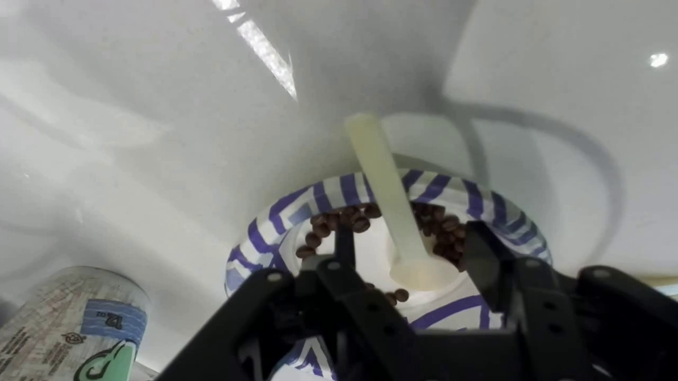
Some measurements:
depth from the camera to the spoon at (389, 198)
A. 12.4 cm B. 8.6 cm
A
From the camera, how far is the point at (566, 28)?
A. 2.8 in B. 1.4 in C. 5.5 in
C
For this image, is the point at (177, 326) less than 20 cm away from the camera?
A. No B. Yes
A
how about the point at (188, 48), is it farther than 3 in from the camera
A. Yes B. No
A
